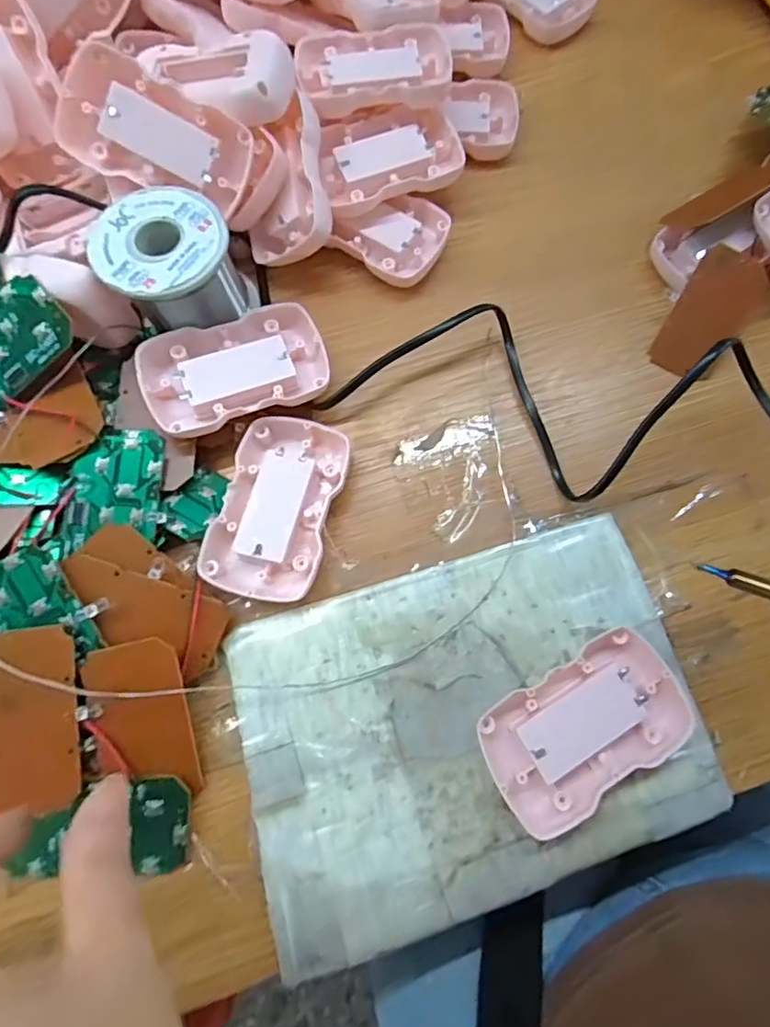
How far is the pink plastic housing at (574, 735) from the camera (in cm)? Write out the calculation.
Endpoints: (499, 793), (670, 669)
Physical span ≈ 9.4 cm
Span in the image = √((670 − 499)² + (793 − 669)²) = 211 px
Focal length ≈ 570 px
Depth = focal length × physical span ÷ span in the image = 570 × 9.4 ÷ 211 = 25.4 cm
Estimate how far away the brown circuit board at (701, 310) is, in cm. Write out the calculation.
Endpoints: (747, 254), (673, 374)
Physical span ≈ 8.0 cm
Span in the image = √((747 − 673)² + (374 − 254)²) = 141 px
Depth = focal length × physical span ÷ span in the image = 570 × 8.0 ÷ 141 = 32.3 cm
